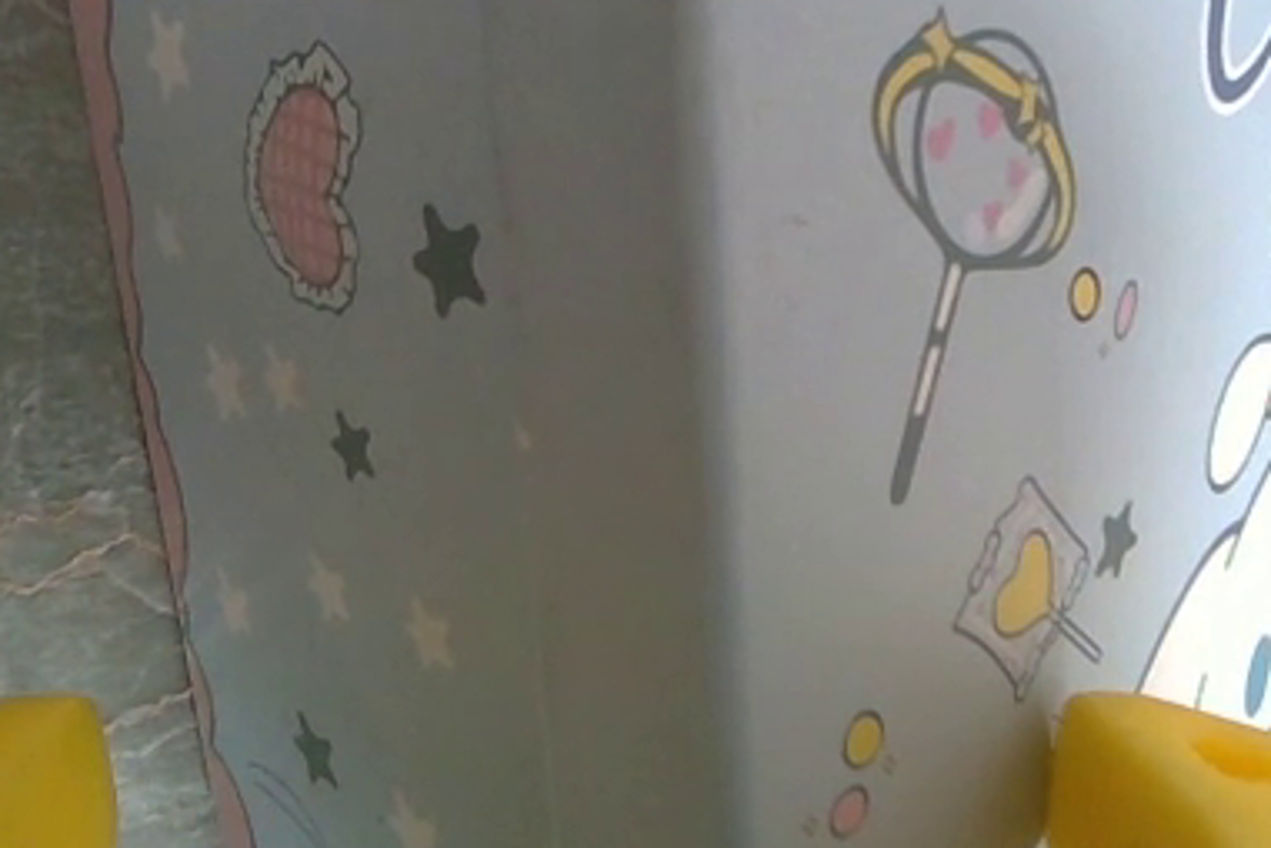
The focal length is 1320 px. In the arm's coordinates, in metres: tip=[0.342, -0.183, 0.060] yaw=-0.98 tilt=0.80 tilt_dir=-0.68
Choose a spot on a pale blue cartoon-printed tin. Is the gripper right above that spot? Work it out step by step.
Pale blue cartoon-printed tin: at (842, 218)
Spot straight below the gripper: (570, 759)
Gap right in the image ≈ -0.003 m
Gap up in the image ≈ 0.043 m
Image right, in the arm's axes = (cos(yaw), sin(yaw)) = (cos(-0.98), sin(-0.98)) = (0.557, -0.830)
Image up, in the arm's axes = (-sin(yaw), cos(yaw)) = (0.830, 0.557)
Move = gap right · image right + gap up · image up = -0.003 · (0.557, -0.830) + 0.043 · (0.830, 0.557) = (0.034, 0.026) m
Goal = tip + move = (0.342, -0.183) + (0.034, 0.026) = (0.376, -0.157) m
Length of the move = √(0.034² + 0.026²) = 0.043 m
Lined up (within 0.02 m)? 0.043 ≥ 0.02, so no
